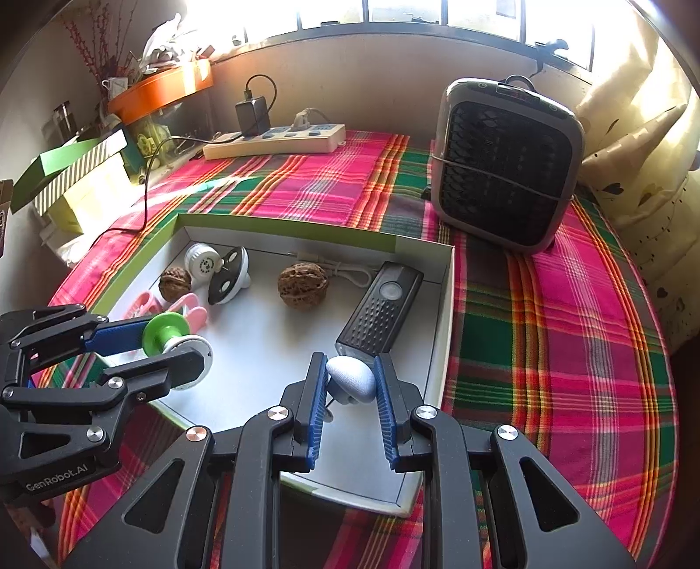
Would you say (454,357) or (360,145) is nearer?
(454,357)

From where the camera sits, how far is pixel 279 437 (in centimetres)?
7.2

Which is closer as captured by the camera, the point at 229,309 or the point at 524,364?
the point at 524,364

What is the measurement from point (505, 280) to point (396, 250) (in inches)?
3.67

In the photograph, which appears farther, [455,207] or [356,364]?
[455,207]

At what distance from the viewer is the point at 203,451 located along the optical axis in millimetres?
58

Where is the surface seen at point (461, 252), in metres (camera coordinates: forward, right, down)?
(0.203, 0.092, -0.033)

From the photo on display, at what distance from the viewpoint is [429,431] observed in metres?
0.07

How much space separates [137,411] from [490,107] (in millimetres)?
317

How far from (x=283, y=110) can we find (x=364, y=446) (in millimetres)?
600

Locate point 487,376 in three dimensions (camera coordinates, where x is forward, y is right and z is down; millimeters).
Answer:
(138, 82, 49)

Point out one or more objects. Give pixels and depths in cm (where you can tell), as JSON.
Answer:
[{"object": "green-and-white spool", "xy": [168, 335], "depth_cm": 12.0}, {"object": "power strip", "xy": [274, 142], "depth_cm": 35.4}, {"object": "grey fan heater", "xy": [507, 164], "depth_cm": 15.0}, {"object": "black remote-like bar", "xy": [380, 313], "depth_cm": 14.2}, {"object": "orange tray", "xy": [160, 89]}]

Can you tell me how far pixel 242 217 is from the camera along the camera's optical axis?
0.627 ft

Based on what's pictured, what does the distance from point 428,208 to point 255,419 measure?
232mm

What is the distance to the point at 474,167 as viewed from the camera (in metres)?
0.17

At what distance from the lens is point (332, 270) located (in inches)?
7.35

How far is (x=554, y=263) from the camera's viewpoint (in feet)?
0.63

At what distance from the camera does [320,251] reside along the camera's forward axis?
7.45 inches
